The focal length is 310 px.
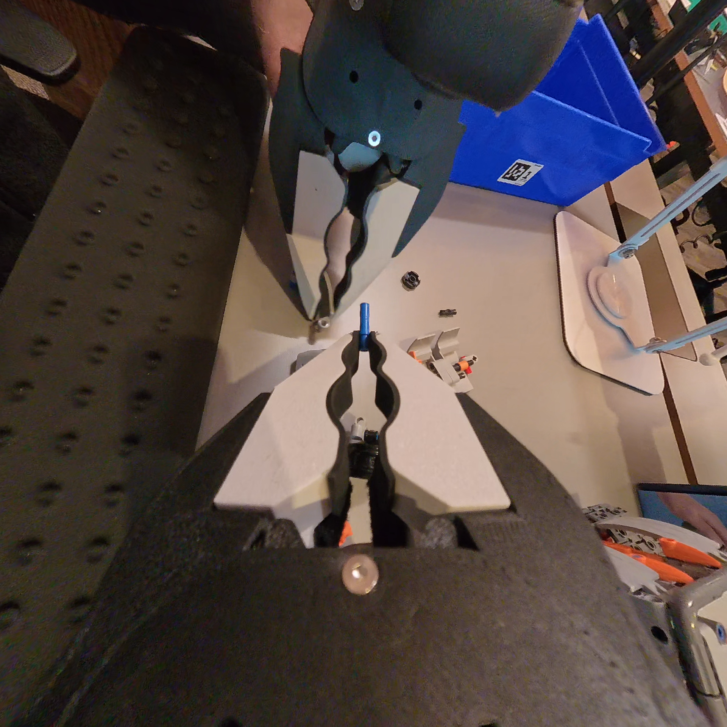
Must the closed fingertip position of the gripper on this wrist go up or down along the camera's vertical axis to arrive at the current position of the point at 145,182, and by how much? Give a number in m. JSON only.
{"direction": "up", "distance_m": 0.097}

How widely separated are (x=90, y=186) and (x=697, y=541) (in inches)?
15.97

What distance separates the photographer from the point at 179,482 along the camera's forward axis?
6.8 cm

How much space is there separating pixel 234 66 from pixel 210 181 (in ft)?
0.391

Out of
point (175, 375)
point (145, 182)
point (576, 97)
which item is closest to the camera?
point (175, 375)

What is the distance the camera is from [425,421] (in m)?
0.084

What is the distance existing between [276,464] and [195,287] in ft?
0.504

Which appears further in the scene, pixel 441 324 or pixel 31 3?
pixel 31 3

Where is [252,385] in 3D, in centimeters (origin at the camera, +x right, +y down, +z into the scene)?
(-7.2, 1.4, 19.8)

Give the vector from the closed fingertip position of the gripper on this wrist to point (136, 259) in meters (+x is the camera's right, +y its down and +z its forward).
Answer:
(-0.130, -0.045, 0.022)

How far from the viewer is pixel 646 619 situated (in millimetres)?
134

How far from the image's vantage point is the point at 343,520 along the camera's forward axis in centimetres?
18.9

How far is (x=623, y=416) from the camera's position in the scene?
0.334 meters

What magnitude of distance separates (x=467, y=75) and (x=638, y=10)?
3057 mm

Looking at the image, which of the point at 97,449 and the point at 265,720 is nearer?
the point at 265,720

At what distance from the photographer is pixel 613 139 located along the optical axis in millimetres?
306

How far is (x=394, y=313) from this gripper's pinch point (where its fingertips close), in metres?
0.113

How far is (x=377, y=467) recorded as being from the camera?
0.659ft

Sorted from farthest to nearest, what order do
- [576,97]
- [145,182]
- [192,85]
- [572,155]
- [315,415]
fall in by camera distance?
[576,97] > [572,155] > [192,85] > [145,182] > [315,415]

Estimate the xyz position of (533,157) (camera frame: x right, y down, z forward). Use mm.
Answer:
(177, -214, 318)

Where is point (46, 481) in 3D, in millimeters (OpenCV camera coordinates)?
(-139, 52, 133)

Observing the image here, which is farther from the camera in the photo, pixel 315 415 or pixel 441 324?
pixel 441 324

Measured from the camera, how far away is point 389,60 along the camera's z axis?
12.5 cm

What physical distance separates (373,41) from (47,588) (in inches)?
10.08

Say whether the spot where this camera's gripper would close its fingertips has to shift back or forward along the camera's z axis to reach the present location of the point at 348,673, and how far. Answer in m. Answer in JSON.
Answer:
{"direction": "back", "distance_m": 0.113}

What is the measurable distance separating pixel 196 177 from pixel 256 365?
0.433 feet

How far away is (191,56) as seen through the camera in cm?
23.0
